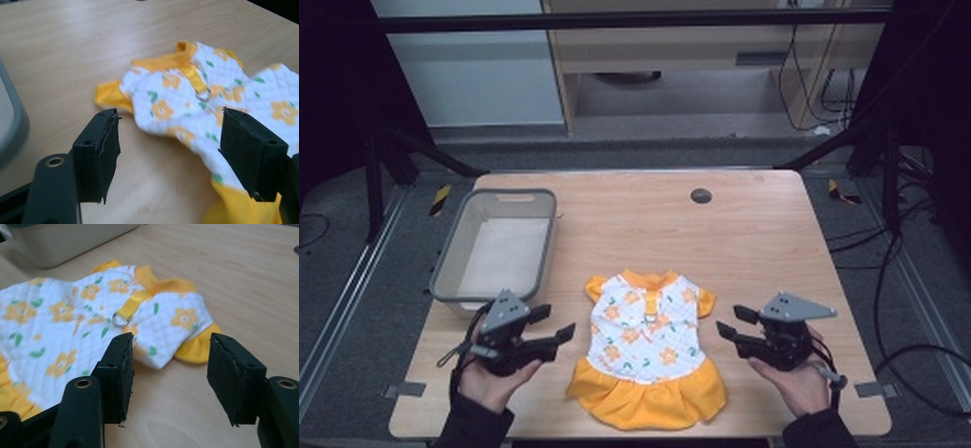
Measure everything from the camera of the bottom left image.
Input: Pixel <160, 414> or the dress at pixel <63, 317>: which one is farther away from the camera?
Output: That would be the dress at pixel <63, 317>.
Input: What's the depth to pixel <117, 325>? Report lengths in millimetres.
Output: Roughly 236 mm.
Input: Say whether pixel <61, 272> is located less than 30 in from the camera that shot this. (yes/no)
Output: Yes
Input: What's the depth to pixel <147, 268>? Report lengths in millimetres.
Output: I'd say 296 mm.
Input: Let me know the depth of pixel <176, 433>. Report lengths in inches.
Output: Looks like 6.5 in.
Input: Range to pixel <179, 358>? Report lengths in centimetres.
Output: About 21.3 cm from the camera.
